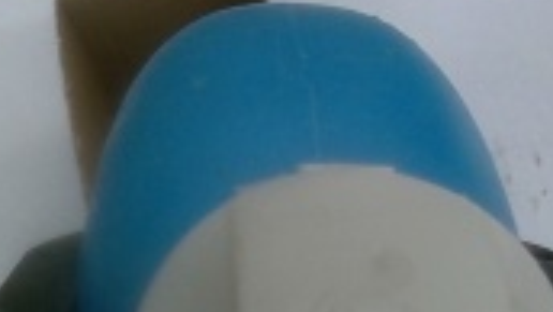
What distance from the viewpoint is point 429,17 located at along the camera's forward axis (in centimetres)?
50.6

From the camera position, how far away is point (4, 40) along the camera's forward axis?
0.50 metres

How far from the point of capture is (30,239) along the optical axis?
46.6 centimetres

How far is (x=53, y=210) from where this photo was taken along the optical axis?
47.0cm

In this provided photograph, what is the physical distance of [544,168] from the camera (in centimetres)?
48.5

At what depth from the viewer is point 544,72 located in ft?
1.64
